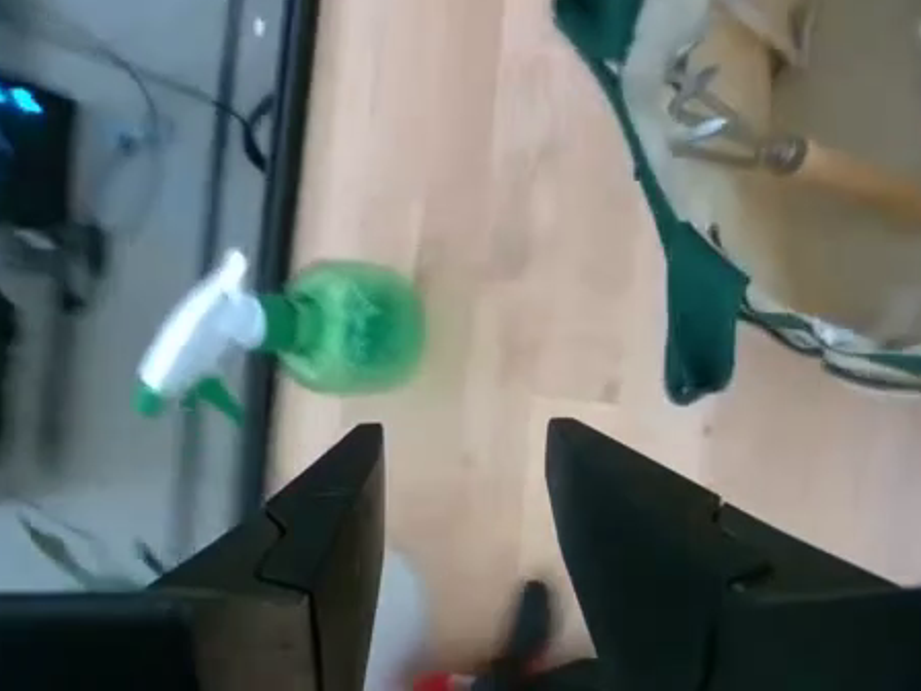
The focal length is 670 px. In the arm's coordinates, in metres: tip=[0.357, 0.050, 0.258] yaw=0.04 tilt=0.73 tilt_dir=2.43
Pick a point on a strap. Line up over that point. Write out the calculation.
Strap: pixel (595, 5)
Spot straight below the gripper: (713, 420)
Gap right in the image ≈ -0.005 m
Gap up in the image ≈ 0.138 m
Image right, in the arm's axes = (cos(yaw), sin(yaw)) = (cos(0.04), sin(0.04)) = (0.999, 0.040)
Image up, in the arm's axes = (-sin(yaw), cos(yaw)) = (-0.040, 0.999)
Move = gap right · image right + gap up · image up = -0.005 · (0.999, 0.040) + 0.138 · (-0.040, 0.999) = (-0.011, 0.138) m
Target = tip + move = (0.357, 0.050) + (-0.011, 0.138) = (0.346, 0.188) m
Distance to move = √((-0.011)² + 0.138²) = 0.138 m
Lined up to begin with (within 0.02 m)? 0.138 ≥ 0.02, so no
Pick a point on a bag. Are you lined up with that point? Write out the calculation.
Bag: pixel (901, 301)
Spot straight below the gripper: (713, 420)
Gap right in the image ≈ 0.079 m
Gap up in the image ≈ 0.053 m
Image right, in the arm's axes = (cos(yaw), sin(yaw)) = (cos(0.04), sin(0.04)) = (0.999, 0.040)
Image up, in the arm's axes = (-sin(yaw), cos(yaw)) = (-0.040, 0.999)
Move = gap right · image right + gap up · image up = 0.079 · (0.999, 0.040) + 0.053 · (-0.040, 0.999) = (0.077, 0.056) m
Target = tip + move = (0.357, 0.050) + (0.077, 0.056) = (0.434, 0.106) m
Distance to move = √(0.077² + 0.056²) = 0.095 m
Lined up (within 0.02 m)? 0.095 ≥ 0.02, so no
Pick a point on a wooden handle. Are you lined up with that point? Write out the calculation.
Wooden handle: pixel (889, 194)
Spot straight below the gripper: (713, 420)
Gap right in the image ≈ 0.078 m
Gap up in the image ≈ 0.099 m
Image right, in the arm's axes = (cos(yaw), sin(yaw)) = (cos(0.04), sin(0.04)) = (0.999, 0.040)
Image up, in the arm's axes = (-sin(yaw), cos(yaw)) = (-0.040, 0.999)
Move = gap right · image right + gap up · image up = 0.078 · (0.999, 0.040) + 0.099 · (-0.040, 0.999) = (0.074, 0.102) m
Target = tip + move = (0.357, 0.050) + (0.074, 0.102) = (0.431, 0.152) m
Distance to move = √(0.074² + 0.102²) = 0.126 m
Lined up (within 0.02 m)? 0.126 ≥ 0.02, so no
